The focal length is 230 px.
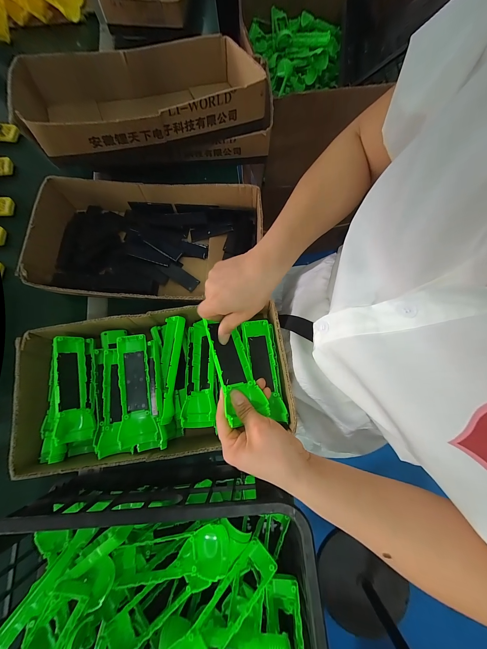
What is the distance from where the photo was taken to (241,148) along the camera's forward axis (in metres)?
0.499

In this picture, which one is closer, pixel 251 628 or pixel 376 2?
pixel 251 628

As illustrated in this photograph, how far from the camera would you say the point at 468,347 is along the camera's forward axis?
152mm

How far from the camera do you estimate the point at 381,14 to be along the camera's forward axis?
0.771 metres

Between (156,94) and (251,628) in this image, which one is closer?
(251,628)

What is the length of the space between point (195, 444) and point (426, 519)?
11.48 inches

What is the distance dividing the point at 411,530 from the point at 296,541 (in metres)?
0.156

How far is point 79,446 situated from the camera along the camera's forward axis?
39.2cm

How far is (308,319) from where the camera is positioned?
32.9 cm

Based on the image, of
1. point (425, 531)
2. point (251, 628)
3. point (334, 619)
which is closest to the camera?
point (425, 531)

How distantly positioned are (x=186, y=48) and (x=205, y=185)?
0.320 meters

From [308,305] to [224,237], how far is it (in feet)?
0.809

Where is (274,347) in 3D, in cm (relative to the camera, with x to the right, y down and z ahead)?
(5.2, 3.8, 39.2)

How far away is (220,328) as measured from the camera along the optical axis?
0.994ft

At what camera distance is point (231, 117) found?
0.438 meters

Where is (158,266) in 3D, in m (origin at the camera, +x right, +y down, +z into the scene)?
(-0.173, -0.120, 0.469)

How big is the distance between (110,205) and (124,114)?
23.1 centimetres

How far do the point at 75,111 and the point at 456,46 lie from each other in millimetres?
678

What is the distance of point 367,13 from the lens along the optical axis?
29.88 inches

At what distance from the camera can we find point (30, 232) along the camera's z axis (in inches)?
16.62

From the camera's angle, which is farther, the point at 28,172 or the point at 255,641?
the point at 28,172

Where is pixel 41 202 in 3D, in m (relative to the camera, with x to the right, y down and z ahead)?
(-0.389, -0.237, 0.442)

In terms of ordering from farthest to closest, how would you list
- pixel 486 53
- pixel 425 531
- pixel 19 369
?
pixel 19 369 > pixel 425 531 > pixel 486 53
